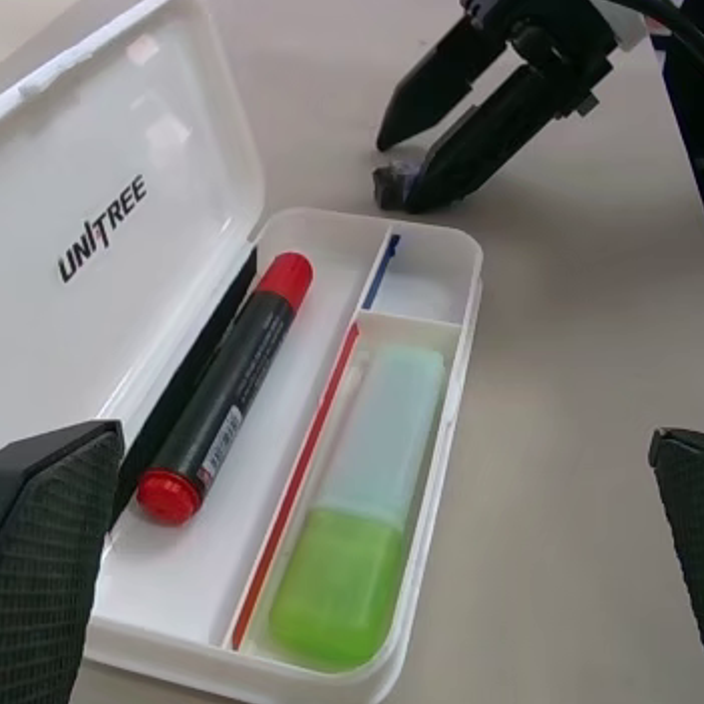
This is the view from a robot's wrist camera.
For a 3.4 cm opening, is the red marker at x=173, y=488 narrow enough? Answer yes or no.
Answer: Yes.
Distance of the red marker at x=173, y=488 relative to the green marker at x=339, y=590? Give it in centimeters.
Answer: 5
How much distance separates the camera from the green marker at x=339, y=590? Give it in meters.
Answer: 0.20
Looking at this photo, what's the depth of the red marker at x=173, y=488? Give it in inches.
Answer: 8
